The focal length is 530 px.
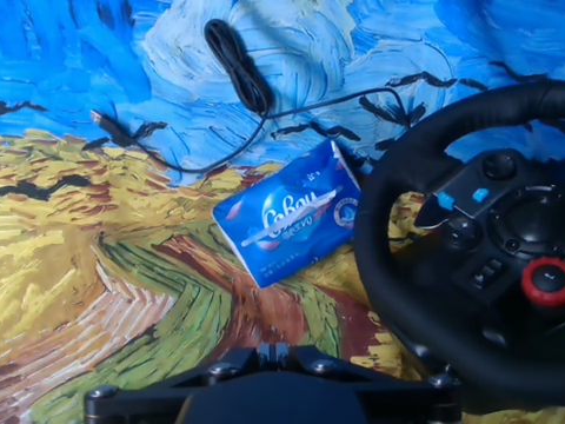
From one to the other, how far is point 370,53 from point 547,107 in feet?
0.610

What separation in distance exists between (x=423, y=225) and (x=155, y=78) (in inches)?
12.21

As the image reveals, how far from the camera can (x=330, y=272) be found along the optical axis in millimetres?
577

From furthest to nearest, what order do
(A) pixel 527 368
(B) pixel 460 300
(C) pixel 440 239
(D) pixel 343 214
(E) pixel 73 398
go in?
(E) pixel 73 398 → (D) pixel 343 214 → (C) pixel 440 239 → (B) pixel 460 300 → (A) pixel 527 368

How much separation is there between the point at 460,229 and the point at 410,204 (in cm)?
14.6

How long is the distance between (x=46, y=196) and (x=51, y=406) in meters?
0.232

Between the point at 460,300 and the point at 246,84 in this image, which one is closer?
the point at 460,300

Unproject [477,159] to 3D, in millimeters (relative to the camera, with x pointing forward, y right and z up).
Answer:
(463, 169, 46)

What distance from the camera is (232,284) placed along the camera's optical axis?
22.69 inches

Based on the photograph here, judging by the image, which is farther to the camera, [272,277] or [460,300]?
[272,277]

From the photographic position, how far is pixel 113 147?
0.563m

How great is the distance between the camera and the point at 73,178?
1.857ft

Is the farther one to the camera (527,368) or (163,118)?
(163,118)

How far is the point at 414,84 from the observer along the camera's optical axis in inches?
22.29

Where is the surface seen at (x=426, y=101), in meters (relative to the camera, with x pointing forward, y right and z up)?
(0.567, 0.154, 0.118)

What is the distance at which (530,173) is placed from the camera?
0.443 m

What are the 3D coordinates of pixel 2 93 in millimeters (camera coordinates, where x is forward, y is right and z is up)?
(559, -293, 124)

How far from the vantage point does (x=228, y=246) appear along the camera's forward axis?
0.573 metres

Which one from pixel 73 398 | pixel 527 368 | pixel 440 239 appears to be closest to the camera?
pixel 527 368

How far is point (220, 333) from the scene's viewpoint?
1.911 ft

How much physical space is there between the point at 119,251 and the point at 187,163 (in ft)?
0.397

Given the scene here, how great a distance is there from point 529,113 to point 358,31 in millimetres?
193

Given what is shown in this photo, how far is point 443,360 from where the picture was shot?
38.7cm
